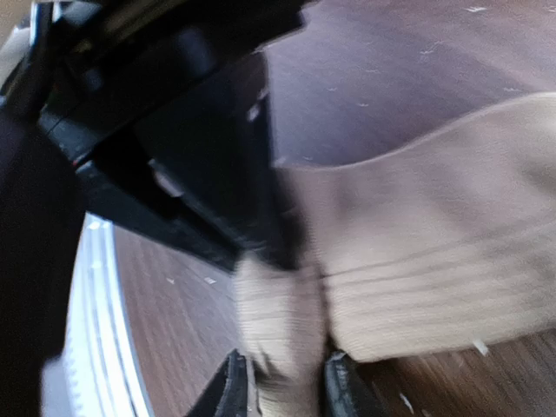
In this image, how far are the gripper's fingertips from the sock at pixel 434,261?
I'd put it at 6.0 cm.
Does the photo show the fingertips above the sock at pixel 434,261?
No.
